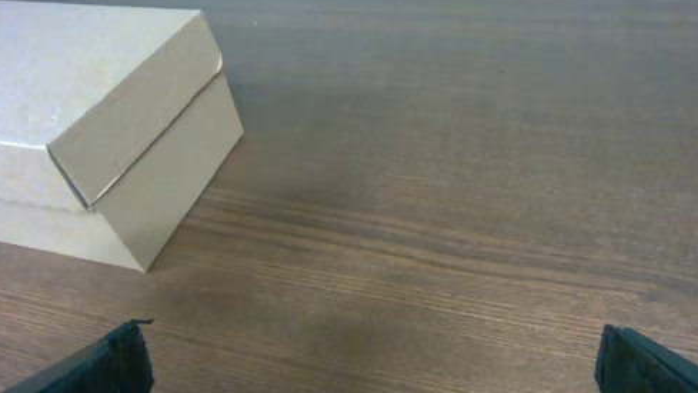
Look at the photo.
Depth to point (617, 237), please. 262mm
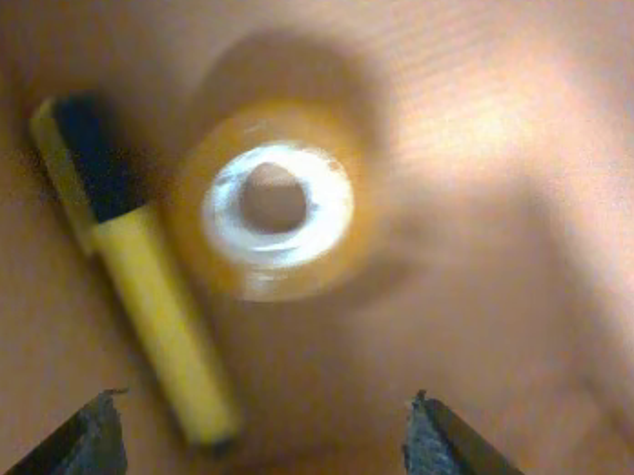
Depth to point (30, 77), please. 163mm
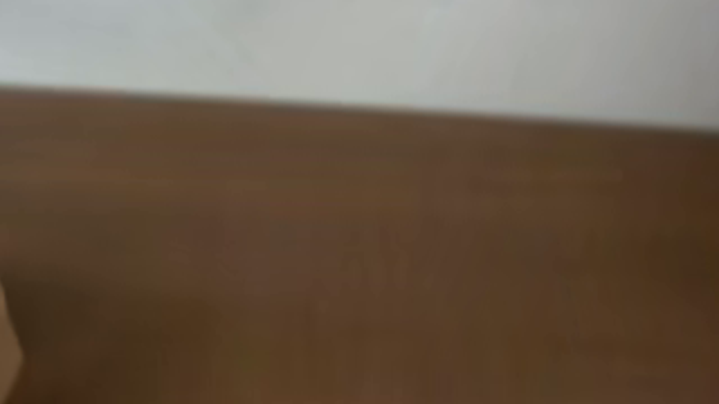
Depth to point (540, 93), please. 699mm
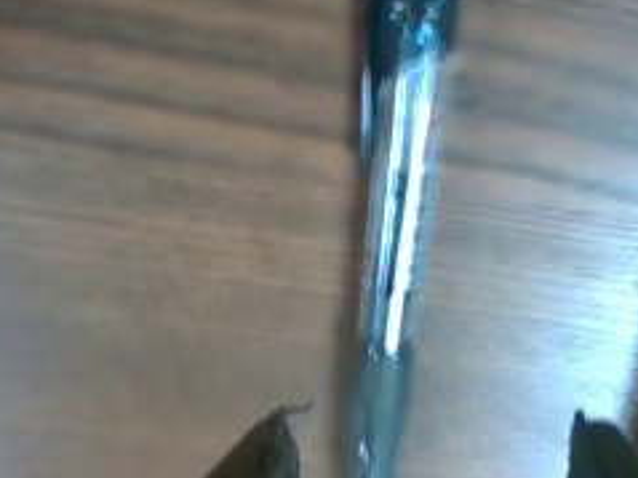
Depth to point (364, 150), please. 151mm
